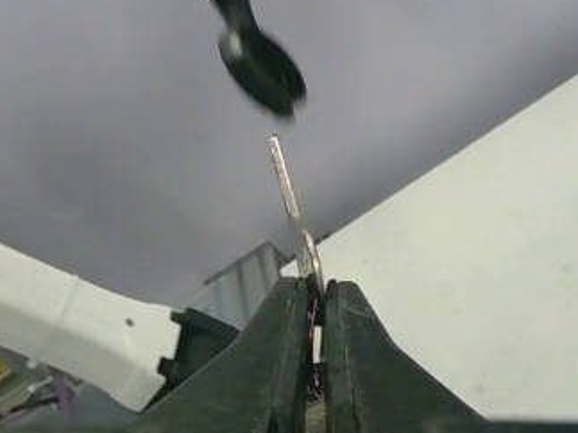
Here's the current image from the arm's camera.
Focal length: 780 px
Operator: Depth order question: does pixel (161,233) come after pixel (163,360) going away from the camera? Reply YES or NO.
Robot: YES
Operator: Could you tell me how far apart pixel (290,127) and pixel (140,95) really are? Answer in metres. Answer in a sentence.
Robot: I'd say 0.155 metres.
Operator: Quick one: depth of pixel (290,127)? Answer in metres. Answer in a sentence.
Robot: The camera is 0.811 metres from pixel (290,127).
